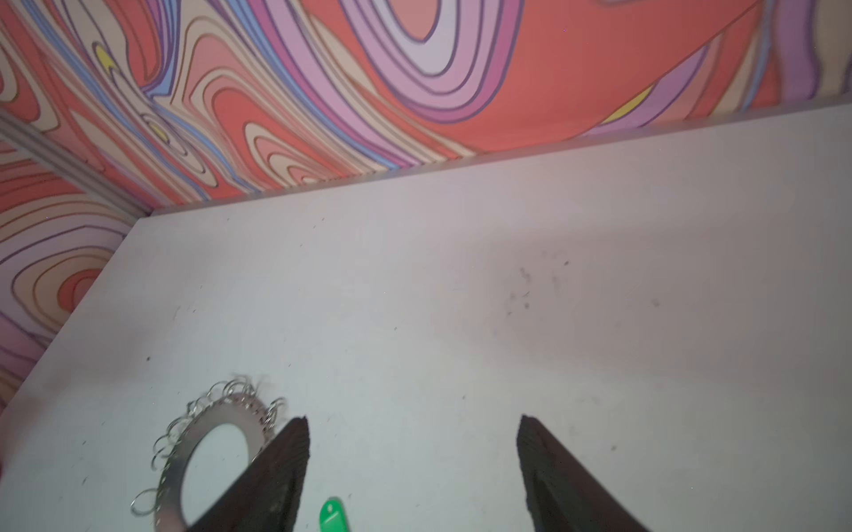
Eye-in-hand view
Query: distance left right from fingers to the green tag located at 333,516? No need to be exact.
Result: Left by 7 cm
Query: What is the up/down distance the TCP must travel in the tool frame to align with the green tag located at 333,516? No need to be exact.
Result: Down by 20 cm
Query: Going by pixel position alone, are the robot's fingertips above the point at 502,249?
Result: No
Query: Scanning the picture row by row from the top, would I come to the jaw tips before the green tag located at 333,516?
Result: Yes
